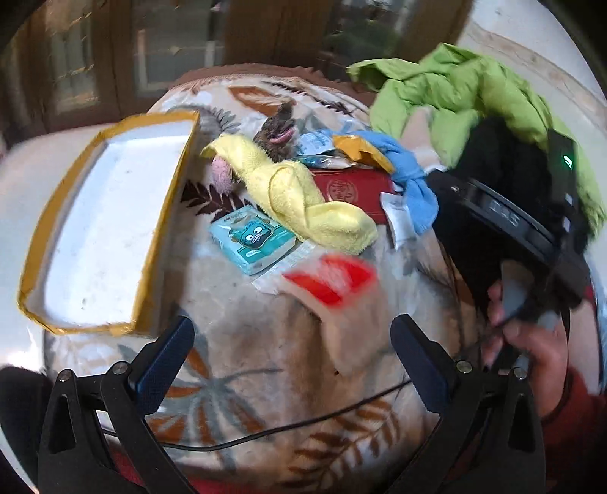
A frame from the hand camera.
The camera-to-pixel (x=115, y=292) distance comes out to one hundred seventy-five millimetres.
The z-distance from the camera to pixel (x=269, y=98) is three hundred eighty-eight millimetres.
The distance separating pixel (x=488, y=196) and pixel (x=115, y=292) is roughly three hundred sixteen millimetres.
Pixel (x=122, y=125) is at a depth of two hundred forty-nine millimetres.
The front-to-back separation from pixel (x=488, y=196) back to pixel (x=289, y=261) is one hundred two millimetres.
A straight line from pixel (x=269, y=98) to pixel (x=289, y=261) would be three hundred fifty-four millimetres long.
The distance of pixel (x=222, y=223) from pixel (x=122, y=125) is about two hundred fifty-one millimetres.
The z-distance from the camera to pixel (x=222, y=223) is two hundred twenty-six millimetres.
